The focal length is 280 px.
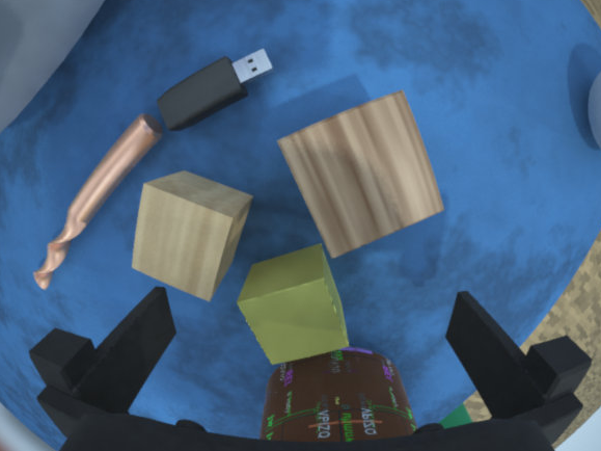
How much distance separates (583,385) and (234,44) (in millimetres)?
3017

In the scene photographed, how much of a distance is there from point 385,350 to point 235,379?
3.30 inches

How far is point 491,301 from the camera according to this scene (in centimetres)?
11.8

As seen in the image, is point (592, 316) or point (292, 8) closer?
point (292, 8)

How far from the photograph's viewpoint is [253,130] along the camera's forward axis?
0.322ft

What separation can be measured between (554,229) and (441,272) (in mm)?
75

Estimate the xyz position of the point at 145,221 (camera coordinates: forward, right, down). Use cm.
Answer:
(7.8, -4.8, -0.1)

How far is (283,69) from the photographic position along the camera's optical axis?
0.298 ft

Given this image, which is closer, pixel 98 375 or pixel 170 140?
pixel 98 375

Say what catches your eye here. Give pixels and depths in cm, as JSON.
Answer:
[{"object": "plug", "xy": [211, 89], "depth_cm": 8.2}, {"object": "block", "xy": [363, 173], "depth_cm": 6.8}, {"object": "can", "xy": [336, 399], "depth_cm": 9.1}, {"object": "cube", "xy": [294, 306], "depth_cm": 8.6}]

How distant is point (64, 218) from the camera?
11.1cm

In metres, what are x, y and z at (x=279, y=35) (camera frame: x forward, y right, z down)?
(0.087, -0.008, -0.070)

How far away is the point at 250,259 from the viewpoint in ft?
0.373

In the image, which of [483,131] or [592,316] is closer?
[483,131]

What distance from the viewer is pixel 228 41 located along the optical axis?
0.287 feet

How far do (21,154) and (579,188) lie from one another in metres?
0.315

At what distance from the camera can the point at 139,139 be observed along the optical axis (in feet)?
0.288

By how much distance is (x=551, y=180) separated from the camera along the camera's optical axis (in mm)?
97
